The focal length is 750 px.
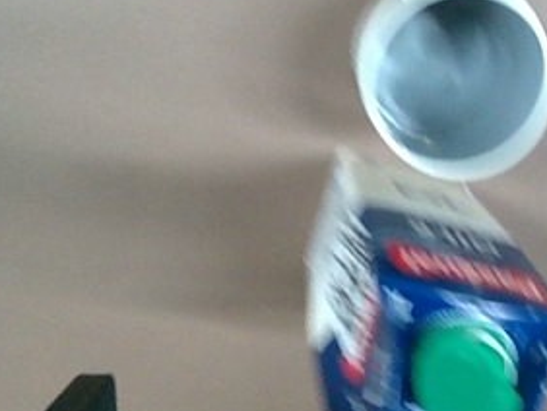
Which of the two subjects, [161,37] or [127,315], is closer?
[161,37]

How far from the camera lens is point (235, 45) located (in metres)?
0.400

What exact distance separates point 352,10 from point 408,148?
95 mm

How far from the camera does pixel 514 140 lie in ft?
1.055

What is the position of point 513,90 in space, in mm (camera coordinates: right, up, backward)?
(118, 57, -357)

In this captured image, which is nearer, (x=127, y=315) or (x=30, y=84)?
(x=30, y=84)

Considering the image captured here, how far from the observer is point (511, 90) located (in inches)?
14.19

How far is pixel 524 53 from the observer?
0.332m

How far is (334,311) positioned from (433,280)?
5.9cm

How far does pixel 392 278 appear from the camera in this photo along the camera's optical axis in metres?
0.227

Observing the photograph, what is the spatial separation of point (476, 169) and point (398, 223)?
62 millimetres

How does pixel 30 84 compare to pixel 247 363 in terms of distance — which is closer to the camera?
pixel 30 84

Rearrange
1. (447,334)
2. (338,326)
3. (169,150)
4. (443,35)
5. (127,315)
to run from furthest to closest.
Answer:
(127,315), (169,150), (443,35), (338,326), (447,334)

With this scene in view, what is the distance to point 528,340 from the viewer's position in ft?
0.712

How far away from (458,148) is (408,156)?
0.046m

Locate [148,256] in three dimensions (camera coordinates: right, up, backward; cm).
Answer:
(-6.7, -2.8, -43.4)

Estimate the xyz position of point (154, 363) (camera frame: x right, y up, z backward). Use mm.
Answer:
(-66, -89, -452)

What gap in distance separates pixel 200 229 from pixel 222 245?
1.5 cm

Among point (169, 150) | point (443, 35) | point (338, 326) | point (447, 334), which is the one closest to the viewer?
point (447, 334)

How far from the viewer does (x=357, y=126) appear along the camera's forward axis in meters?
0.409

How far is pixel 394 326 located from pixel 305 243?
0.209 metres

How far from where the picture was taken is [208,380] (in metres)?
0.454

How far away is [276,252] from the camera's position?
43.0 cm
